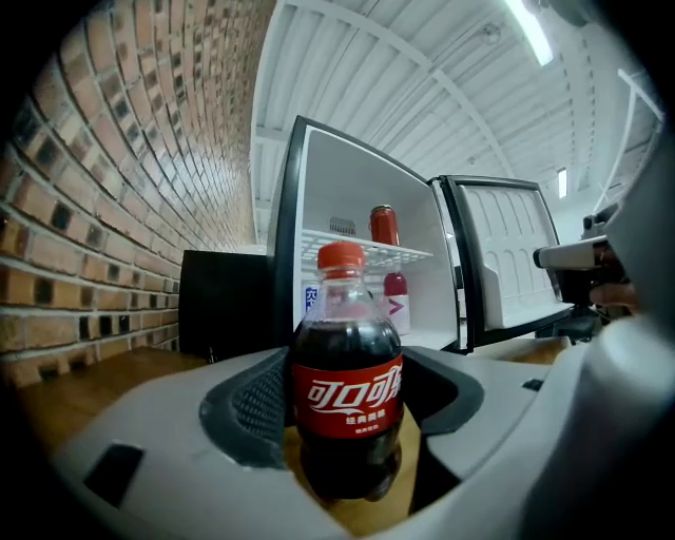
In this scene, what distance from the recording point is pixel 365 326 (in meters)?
0.083

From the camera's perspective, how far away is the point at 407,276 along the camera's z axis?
0.461 m

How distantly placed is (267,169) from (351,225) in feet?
7.568

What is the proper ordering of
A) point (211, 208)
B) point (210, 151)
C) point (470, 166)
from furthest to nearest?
1. point (470, 166)
2. point (211, 208)
3. point (210, 151)

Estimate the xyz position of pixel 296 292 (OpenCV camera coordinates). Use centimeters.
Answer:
(-4.7, 2.6, 17.1)

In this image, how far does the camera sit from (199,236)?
2.286 ft

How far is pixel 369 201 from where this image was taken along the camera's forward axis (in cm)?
45.5

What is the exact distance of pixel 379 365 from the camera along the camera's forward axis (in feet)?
0.256

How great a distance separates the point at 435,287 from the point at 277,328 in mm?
391

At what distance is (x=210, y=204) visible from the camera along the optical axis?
0.760m

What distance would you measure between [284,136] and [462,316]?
7.405ft

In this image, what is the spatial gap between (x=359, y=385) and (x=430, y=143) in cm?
261.6

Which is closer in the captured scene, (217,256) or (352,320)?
(352,320)

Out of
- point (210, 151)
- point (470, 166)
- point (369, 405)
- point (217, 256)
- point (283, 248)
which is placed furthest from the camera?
point (470, 166)

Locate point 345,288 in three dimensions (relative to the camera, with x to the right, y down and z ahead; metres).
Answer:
(0.004, 0.012, 0.098)

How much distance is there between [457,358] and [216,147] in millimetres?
1157

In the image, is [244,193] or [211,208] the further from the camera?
[244,193]

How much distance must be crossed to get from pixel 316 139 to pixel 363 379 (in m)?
0.355

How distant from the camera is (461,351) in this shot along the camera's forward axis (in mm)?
304

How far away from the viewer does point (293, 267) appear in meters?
0.171

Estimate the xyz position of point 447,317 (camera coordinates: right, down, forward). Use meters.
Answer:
(0.271, 0.123, 0.344)

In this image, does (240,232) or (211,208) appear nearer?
(211,208)

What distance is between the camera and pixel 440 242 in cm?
37.5
